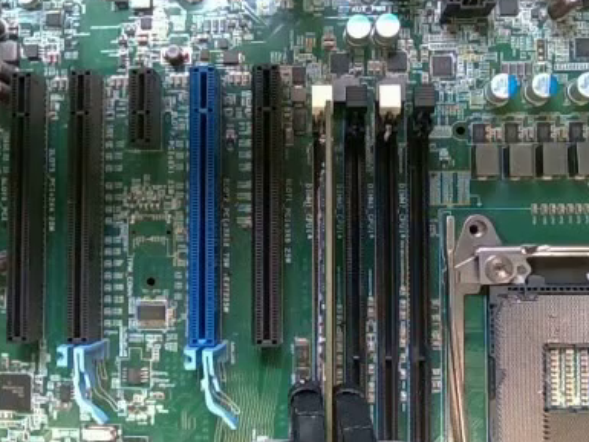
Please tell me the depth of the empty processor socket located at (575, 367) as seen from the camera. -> Looks like 7.5 inches.
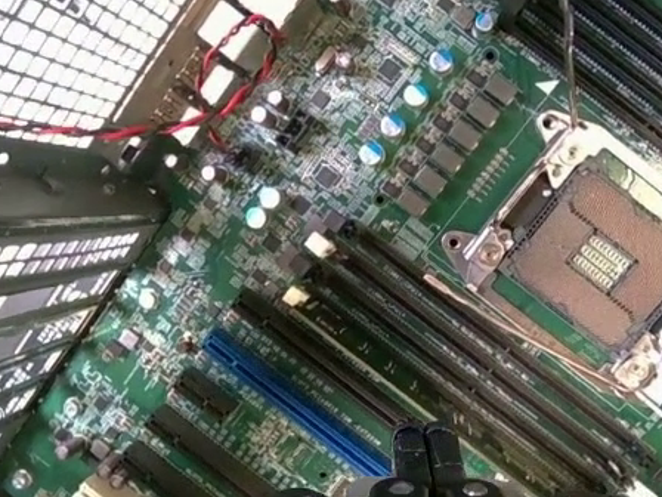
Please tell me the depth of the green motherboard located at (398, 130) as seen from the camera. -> Looks like 8.3 inches.
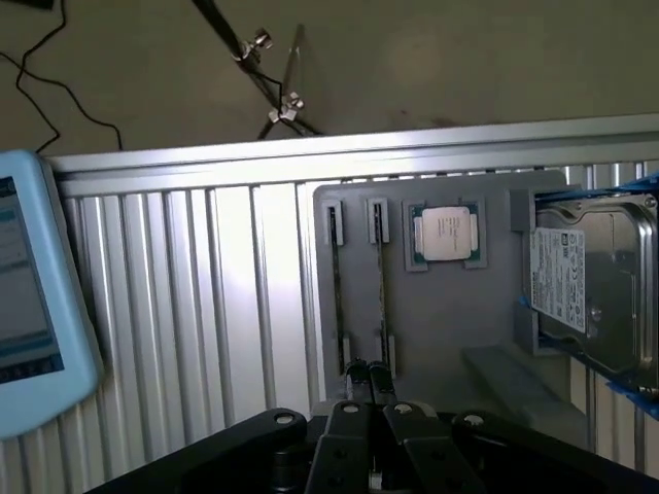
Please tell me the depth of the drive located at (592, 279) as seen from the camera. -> Looks like 8.9 inches.
